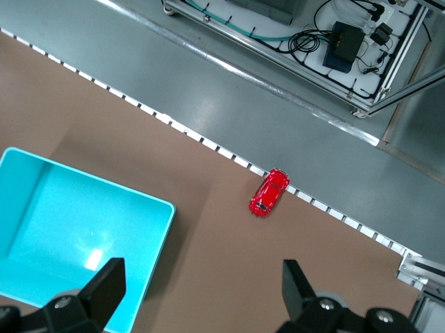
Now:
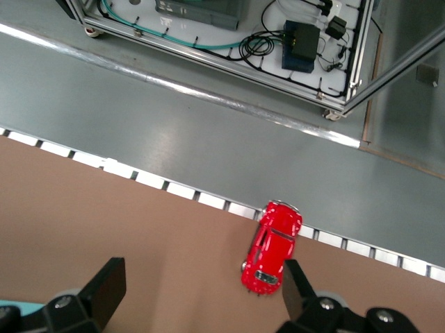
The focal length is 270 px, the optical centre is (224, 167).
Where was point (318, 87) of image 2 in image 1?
[351, 87]
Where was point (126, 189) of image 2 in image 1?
[196, 147]
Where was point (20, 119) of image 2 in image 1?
[106, 76]
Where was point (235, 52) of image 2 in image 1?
[284, 45]
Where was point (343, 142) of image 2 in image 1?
[363, 138]
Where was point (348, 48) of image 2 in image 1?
[388, 54]
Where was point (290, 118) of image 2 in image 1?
[321, 109]
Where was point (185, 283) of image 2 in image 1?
[219, 202]
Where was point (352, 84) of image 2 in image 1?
[383, 88]
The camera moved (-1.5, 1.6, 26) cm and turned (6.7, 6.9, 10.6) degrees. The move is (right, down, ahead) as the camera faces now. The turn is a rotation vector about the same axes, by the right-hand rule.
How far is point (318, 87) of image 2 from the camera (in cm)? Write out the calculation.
In image 1: (351, 87)
Lens distortion: small
With the camera's turn undone = (351, 87) rotated by (-6.7, -6.9, -10.6) degrees = (298, 106)
Shift in x = 298 - 318 = -20 px
Pixels from centre = 298 - 224 = 74 px
Depth = (focal length · move right - pixels from centre · move ahead) / shift = (270 · (-1.5) - 74 · 26) / (-20) = (-405 - 1924) / (-20) = -2329 / (-20) = 116.5 cm
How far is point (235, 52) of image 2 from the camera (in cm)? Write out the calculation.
In image 1: (284, 45)
Lens distortion: small
With the camera's turn undone = (284, 45) rotated by (-6.7, -6.9, -10.6) degrees = (230, 77)
Shift in y = 77 - 52 = 25 px
Pixels from centre = 77 - 167 = -90 px
Depth = (focal length · move down - pixels from centre · move ahead) / shift = (270 · 1.6 - (-90) · 26) / 25 = (432 - (-2340)) / 25 = 2772 / 25 = 110.9 cm
